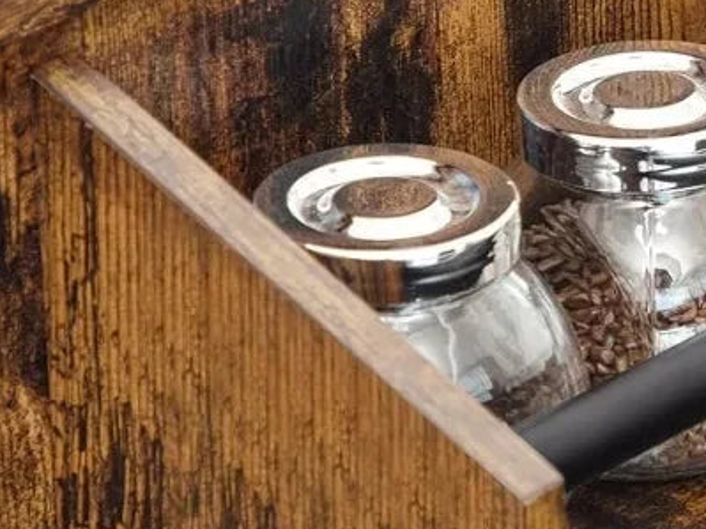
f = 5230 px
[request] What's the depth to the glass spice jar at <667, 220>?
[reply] roughly 108.8 centimeters
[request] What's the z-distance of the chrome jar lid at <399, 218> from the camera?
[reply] roughly 104.5 centimeters
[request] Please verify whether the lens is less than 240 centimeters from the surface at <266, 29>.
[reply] yep
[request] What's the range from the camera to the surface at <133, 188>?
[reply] roughly 101.4 centimeters
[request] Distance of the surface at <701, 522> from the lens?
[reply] roughly 109.0 centimeters
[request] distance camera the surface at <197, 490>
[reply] roughly 103.4 centimeters
